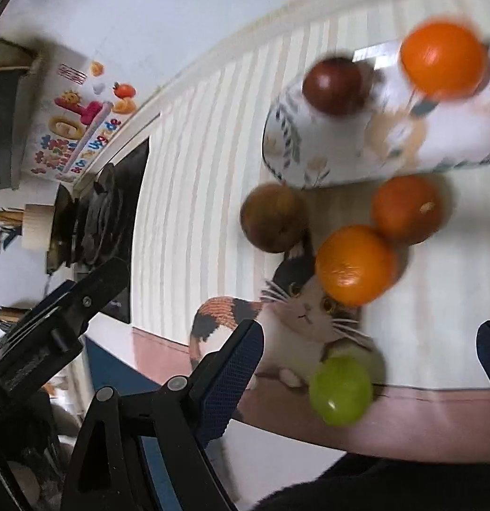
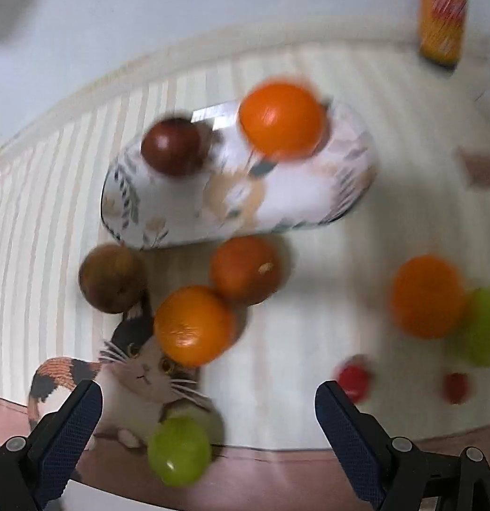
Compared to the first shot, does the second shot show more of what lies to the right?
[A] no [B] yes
B
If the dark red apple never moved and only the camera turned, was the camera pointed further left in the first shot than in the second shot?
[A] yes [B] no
A
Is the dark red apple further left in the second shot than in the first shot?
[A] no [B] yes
B
